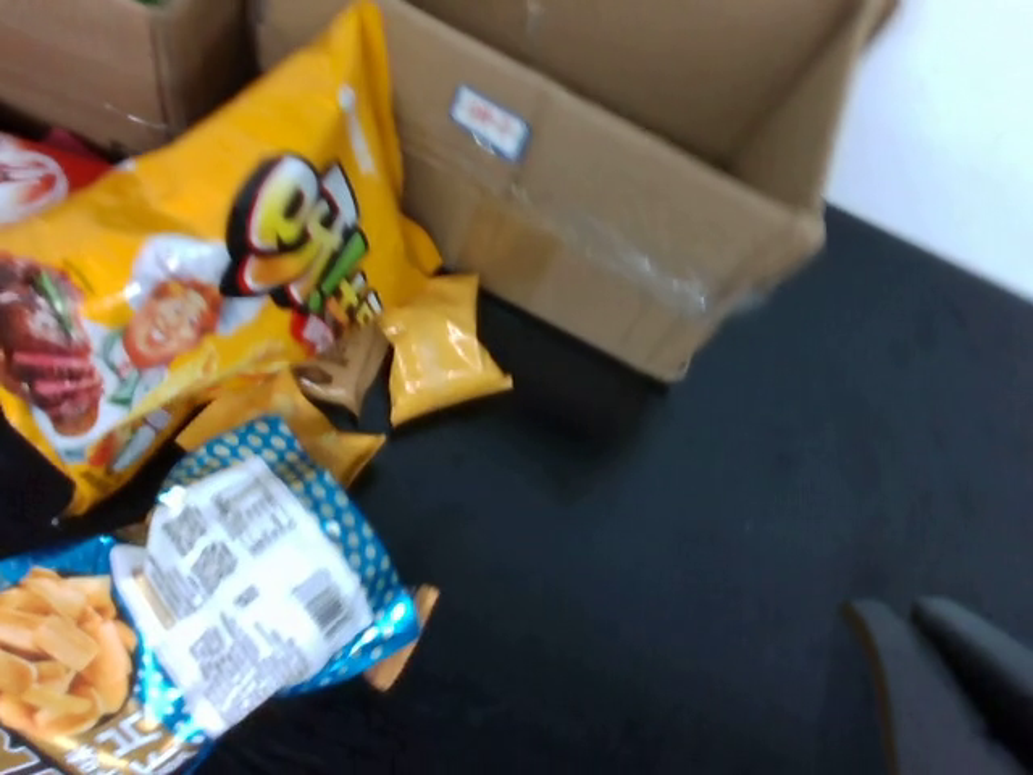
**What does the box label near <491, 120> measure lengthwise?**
Looks like 1.7 inches.

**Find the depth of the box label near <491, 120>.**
Close to 18.3 inches.

